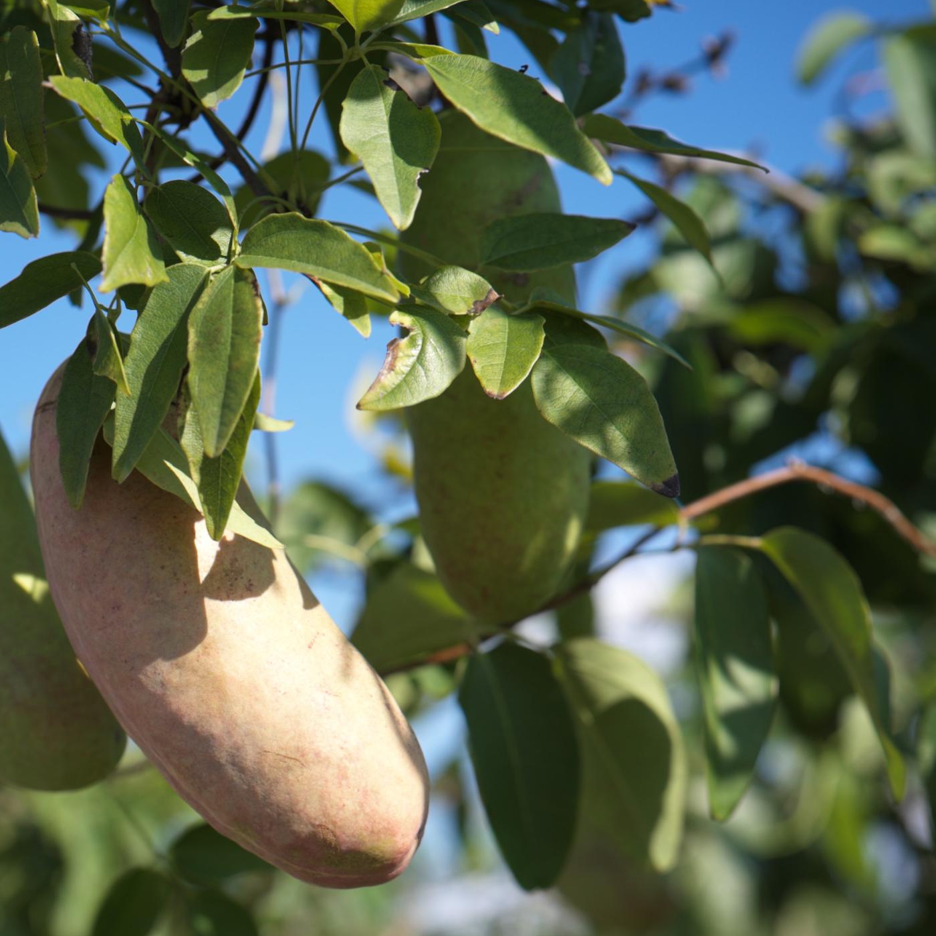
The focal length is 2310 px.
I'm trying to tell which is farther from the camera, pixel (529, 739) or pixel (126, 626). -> pixel (529, 739)
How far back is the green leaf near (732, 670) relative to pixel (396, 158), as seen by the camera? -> ~9.9 cm
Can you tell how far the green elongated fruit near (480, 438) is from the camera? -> ~47.7 cm
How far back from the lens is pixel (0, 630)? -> ~48.3 cm
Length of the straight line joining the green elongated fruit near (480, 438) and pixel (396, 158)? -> ~6.9 cm
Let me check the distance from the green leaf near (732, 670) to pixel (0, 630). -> ~17.0 cm
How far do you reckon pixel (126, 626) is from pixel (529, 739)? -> ~15.1 cm
